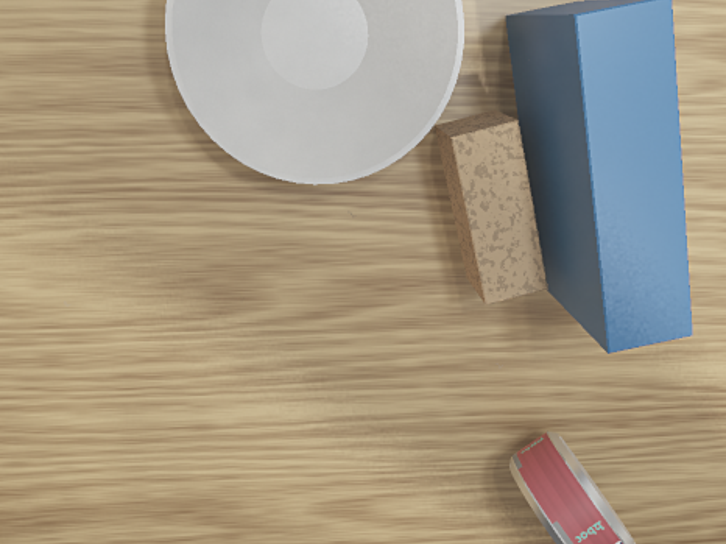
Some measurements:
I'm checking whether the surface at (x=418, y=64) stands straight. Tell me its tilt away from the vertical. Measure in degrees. 47
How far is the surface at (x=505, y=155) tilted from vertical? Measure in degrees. 90
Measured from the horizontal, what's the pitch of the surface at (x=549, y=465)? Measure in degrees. 71
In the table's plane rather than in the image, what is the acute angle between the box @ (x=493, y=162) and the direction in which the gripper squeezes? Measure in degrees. 75
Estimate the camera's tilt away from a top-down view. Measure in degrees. 17
